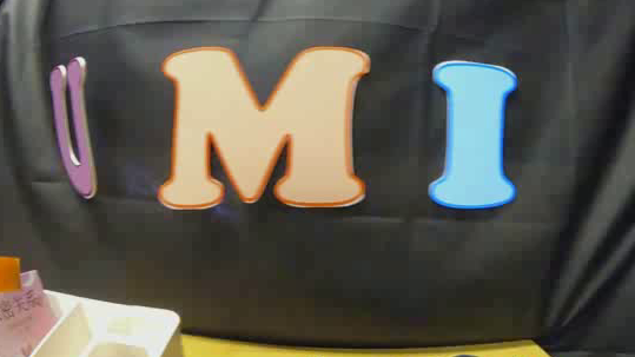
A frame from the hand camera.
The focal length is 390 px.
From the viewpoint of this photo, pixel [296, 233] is 677 millimetres away.
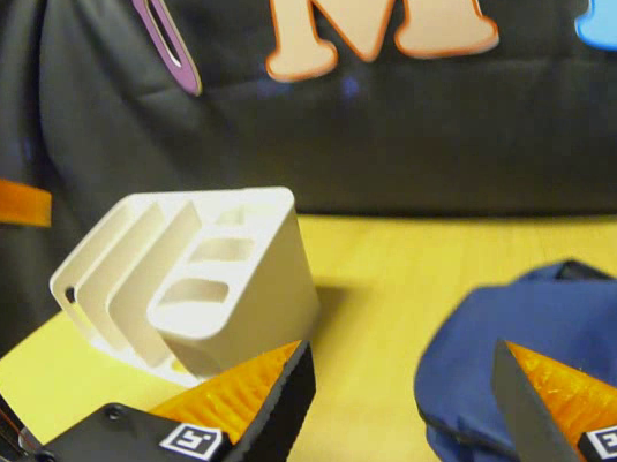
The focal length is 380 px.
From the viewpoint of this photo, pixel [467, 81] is 473 millimetres away.
